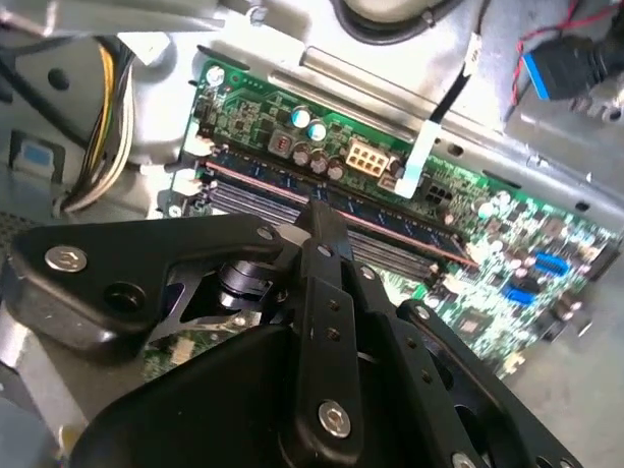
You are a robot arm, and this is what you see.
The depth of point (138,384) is 6.5 cm.
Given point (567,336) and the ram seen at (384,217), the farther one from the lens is point (567,336).
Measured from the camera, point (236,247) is 9.8 cm away.
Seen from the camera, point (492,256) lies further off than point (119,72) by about 5.1 cm.
